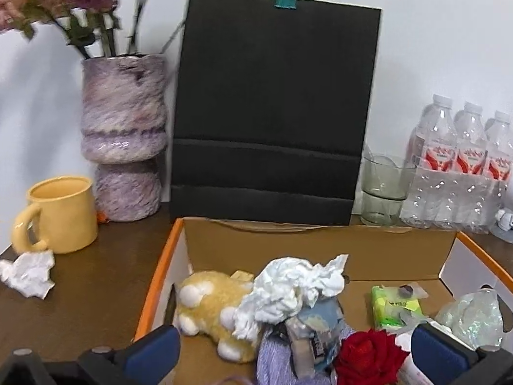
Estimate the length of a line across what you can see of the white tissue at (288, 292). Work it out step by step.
Physical size ≈ 4.0 cm
Endpoints: (271, 261), (299, 310)
Size in pixels = sqrt((299 - 271)^2 + (310 - 261)^2) = 56 px
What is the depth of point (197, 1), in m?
0.377
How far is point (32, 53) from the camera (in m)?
0.462
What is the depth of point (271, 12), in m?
0.398
